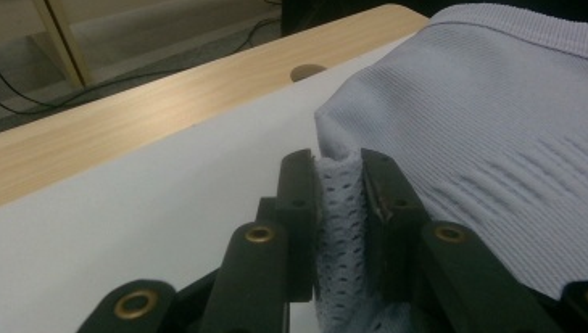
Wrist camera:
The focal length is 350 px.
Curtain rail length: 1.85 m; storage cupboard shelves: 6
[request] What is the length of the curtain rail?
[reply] 1.85 m
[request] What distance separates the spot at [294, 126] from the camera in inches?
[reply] 12 in.
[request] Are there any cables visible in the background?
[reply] Yes, there are dark cables near the top left.
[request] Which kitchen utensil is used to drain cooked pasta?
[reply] A colander
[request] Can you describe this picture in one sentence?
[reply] A dark two-jawed gripper is pinching the edge of a light grey-blue piece of knitted fabric over a white surface beside a strip of light wood.
